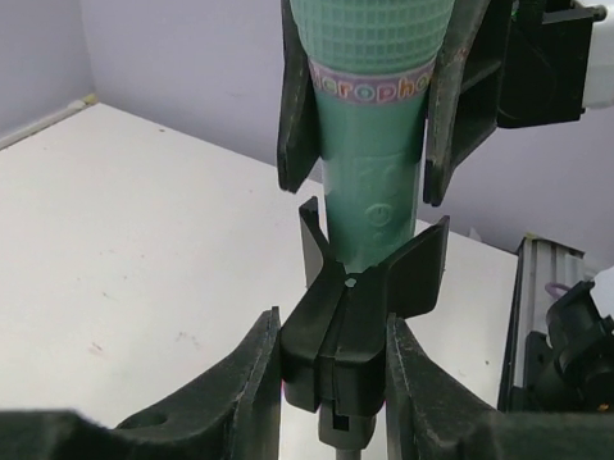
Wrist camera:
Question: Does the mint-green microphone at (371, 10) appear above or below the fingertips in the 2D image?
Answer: above

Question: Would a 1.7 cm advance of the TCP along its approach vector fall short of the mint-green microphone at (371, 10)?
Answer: yes

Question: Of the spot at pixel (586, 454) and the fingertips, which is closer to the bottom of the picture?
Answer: the spot at pixel (586, 454)

